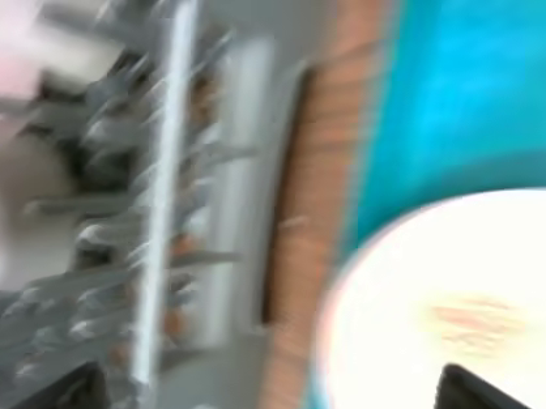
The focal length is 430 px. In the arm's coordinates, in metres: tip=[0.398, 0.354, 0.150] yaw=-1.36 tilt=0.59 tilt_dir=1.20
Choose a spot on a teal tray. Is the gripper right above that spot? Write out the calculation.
Teal tray: at (537, 86)
Going straight down, the gripper lands at: (404, 271)
Gap right in the picture: about 0.053 m
Gap up in the picture: about 0.088 m
Picture right, in the arm's axes = (cos(yaw), sin(yaw)) = (cos(-1.36), sin(-1.36)) = (0.209, -0.978)
Picture up, in the arm's axes = (-sin(yaw), cos(yaw)) = (0.978, 0.209)
Move = gap right * picture right + gap up * picture up = 0.053 * (0.209, -0.978) + 0.088 * (0.978, 0.209) = (0.097, -0.033) m
New position = tip + move = (0.398, 0.354) + (0.097, -0.033) = (0.495, 0.321) m
Length of the move = sqrt(0.097^2 + (-0.033)^2) = 0.102 m
Lined up (within 0.02 m)? 0.102 >= 0.02, so no
